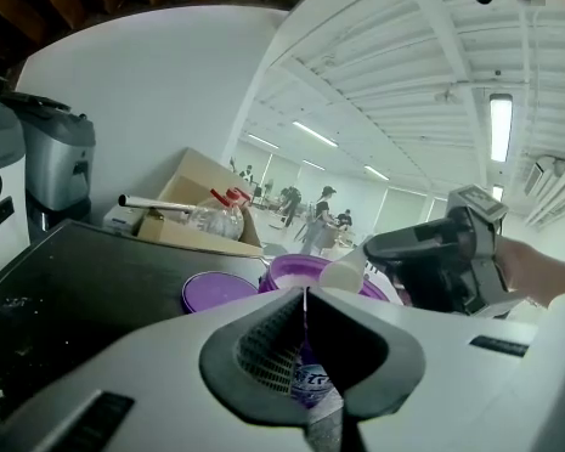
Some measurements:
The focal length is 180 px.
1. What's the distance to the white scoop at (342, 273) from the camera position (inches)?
7.7 in.
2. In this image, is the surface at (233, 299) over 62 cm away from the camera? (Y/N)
N
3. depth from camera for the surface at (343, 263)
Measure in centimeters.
About 19.8 cm.
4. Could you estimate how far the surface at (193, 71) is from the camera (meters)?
It's 0.937 m away.
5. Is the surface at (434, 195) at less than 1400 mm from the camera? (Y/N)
N
